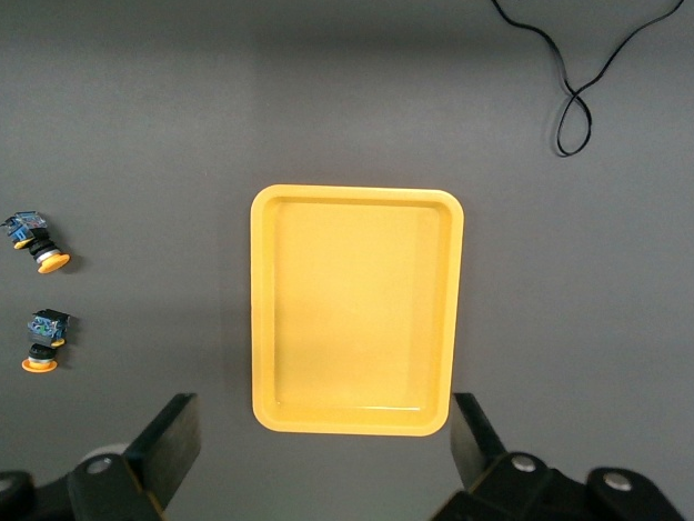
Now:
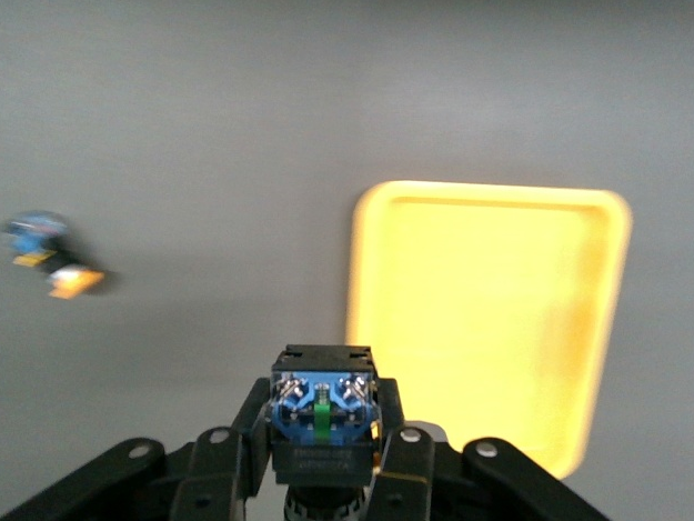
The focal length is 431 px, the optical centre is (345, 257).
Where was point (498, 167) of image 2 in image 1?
[362, 174]
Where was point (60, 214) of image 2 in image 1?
[45, 214]
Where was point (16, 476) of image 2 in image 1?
[11, 413]
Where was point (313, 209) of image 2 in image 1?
[223, 208]
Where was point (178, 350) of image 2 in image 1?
[127, 316]
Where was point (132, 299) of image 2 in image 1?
[95, 276]
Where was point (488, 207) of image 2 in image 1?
[356, 205]
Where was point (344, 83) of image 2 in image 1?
[241, 116]
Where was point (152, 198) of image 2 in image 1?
[108, 202]
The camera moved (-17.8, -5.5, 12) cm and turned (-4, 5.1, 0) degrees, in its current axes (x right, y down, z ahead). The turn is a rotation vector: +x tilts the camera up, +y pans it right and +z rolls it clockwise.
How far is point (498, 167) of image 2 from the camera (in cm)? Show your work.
Same point in image 1: (362, 174)
Lens distortion: small
With the camera's turn undone = (362, 174) rotated by (4, -5.1, 0) degrees = (324, 142)
Parallax in x = 324 − 498 = -174 px
Pixels from centre = 324 − 345 = -21 px
Depth = (focal length × move right − pixels from centre × move ahead) / parallax = (431 × (-17.8) − (-21) × 12) / (-174) = (-7671.8 − (-252)) / (-174) = -7419.8 / (-174) = 42.6 cm
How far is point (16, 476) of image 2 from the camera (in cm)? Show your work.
Same point in image 1: (11, 413)
Lens distortion: small
With the camera's turn undone = (11, 413) rotated by (4, -5.1, 0) degrees = (-46, 390)
Parallax in y = 390 − 476 = -86 px
Pixels from centre = 390 − 257 = 133 px
Depth = (focal length × move down − pixels from centre × move ahead) / parallax = (431 × (-5.5) − 133 × 12) / (-86) = (-2370.5 − 1596) / (-86) = -3966.5 / (-86) = 46.1 cm
